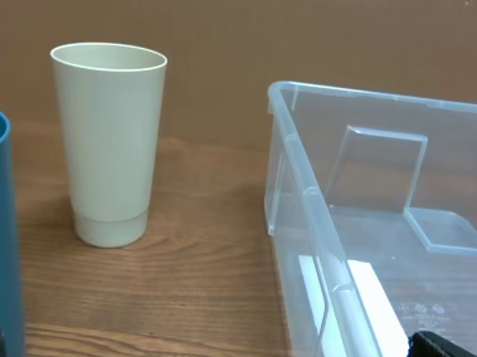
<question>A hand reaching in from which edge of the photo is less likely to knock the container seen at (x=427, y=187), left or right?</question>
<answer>left</answer>
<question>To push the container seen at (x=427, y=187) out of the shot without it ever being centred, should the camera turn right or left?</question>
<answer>left</answer>
